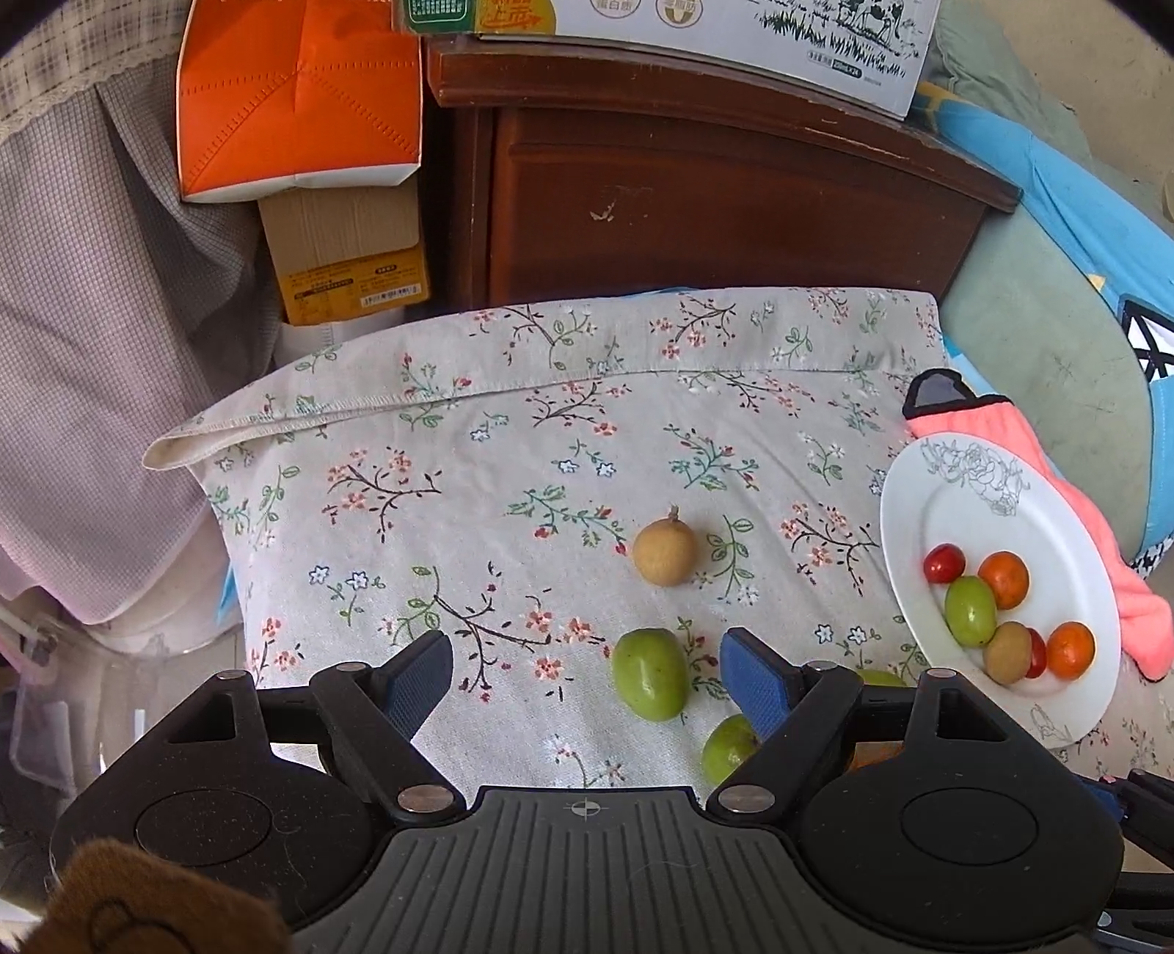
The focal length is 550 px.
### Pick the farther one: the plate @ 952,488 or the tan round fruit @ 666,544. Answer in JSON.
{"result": "plate"}

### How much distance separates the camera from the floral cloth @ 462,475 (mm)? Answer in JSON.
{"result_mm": 252}

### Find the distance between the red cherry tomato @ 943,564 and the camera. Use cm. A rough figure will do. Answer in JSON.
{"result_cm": 23}

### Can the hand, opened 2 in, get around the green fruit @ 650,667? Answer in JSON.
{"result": true}

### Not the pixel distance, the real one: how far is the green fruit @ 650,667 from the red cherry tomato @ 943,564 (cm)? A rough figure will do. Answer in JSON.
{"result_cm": 16}

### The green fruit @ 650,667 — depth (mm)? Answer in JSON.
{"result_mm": 182}

